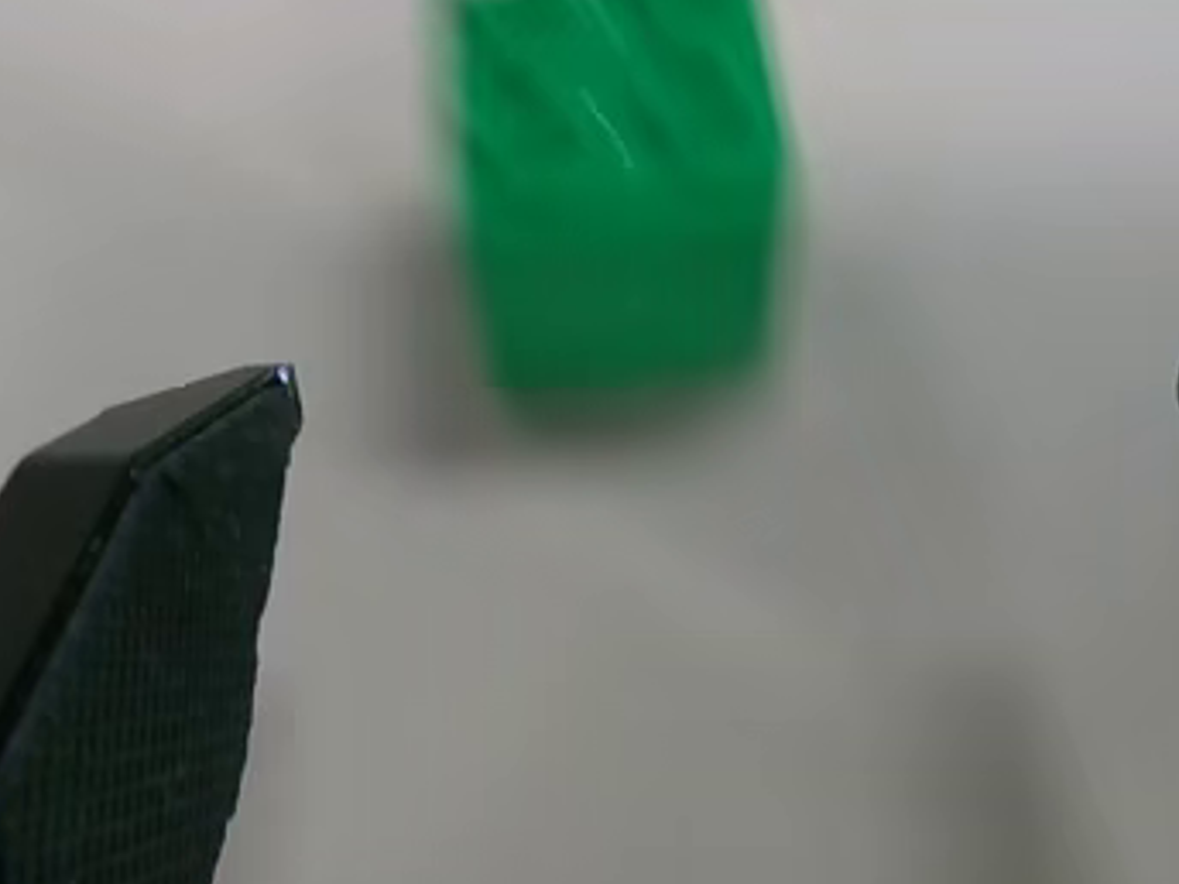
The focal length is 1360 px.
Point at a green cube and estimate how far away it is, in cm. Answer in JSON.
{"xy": [611, 90], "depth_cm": 13.4}
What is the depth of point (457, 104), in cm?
13.3
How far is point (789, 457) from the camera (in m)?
0.145
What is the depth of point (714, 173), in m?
0.129
